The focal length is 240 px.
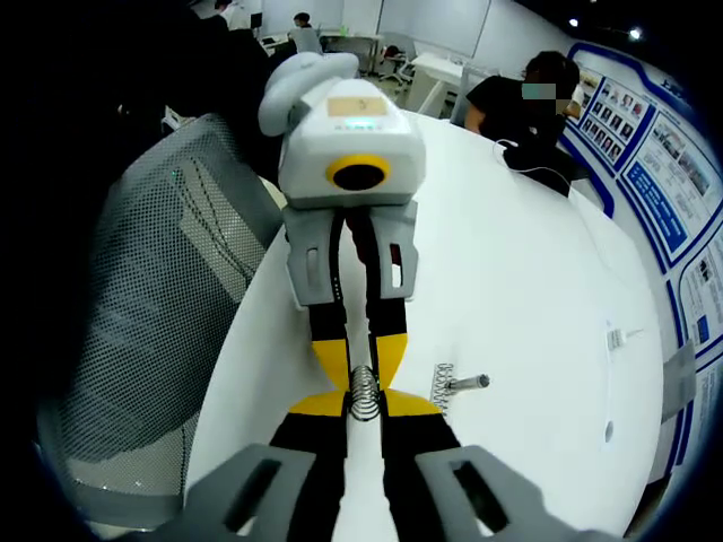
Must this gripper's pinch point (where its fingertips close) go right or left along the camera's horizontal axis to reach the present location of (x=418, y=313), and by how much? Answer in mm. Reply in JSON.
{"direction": "right", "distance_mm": 51}

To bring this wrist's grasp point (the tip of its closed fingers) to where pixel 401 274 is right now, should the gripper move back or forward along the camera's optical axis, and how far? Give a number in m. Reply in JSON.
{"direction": "forward", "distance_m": 0.019}

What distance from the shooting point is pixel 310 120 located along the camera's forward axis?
0.252ft

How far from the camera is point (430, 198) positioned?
33.2 centimetres

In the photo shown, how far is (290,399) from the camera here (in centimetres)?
18.6

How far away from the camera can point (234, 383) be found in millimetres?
184

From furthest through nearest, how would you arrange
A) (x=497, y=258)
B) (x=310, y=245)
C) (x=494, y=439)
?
(x=497, y=258), (x=494, y=439), (x=310, y=245)

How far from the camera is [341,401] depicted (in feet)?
0.309

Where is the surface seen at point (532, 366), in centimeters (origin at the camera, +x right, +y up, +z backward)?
(20.2, -10.5, -22.3)

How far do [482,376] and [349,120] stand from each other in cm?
18.6

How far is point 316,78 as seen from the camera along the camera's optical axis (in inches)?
3.11

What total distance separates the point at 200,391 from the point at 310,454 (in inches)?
9.18

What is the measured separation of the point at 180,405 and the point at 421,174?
297mm

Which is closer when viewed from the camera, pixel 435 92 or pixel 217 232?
pixel 217 232

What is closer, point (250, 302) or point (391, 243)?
point (391, 243)

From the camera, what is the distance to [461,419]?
0.191 meters

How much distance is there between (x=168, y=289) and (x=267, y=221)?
5.46 inches

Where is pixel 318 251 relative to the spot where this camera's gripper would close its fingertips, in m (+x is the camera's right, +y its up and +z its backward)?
(-0.032, 0.078, -0.012)

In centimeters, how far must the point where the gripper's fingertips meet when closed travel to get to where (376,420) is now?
8.8

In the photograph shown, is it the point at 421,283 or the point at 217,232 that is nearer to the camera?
the point at 217,232

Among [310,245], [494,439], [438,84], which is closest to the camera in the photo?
[310,245]

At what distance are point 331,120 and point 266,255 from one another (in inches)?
8.07

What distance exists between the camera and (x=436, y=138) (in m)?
0.444

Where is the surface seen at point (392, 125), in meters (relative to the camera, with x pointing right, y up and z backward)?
(0.011, 0.061, -0.080)

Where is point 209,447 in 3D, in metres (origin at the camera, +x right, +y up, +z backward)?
(-0.147, -0.159, -0.147)

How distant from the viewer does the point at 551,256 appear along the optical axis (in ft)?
1.044

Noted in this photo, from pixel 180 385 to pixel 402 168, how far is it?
271mm
